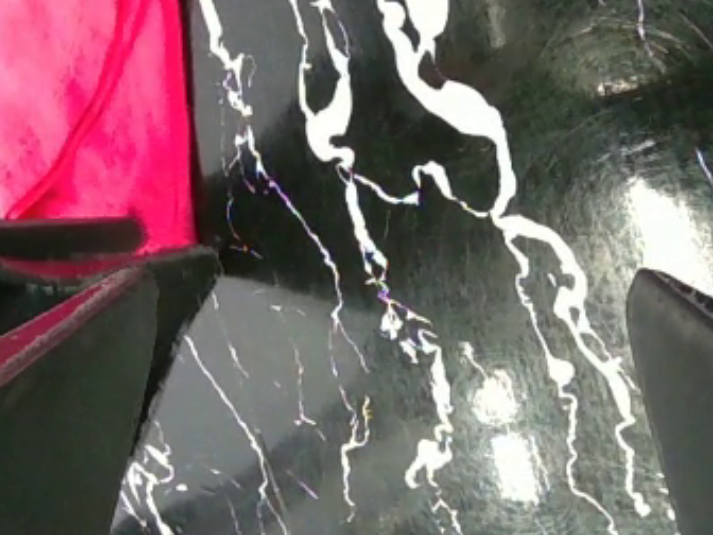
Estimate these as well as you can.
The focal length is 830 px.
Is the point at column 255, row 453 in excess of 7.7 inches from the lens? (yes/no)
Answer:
Yes
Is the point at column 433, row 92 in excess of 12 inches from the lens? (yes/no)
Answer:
No
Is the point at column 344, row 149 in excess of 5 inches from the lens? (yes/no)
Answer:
Yes
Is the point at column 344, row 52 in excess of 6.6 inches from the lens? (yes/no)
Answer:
Yes
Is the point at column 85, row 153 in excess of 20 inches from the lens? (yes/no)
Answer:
No
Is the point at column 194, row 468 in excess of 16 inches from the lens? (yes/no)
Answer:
No
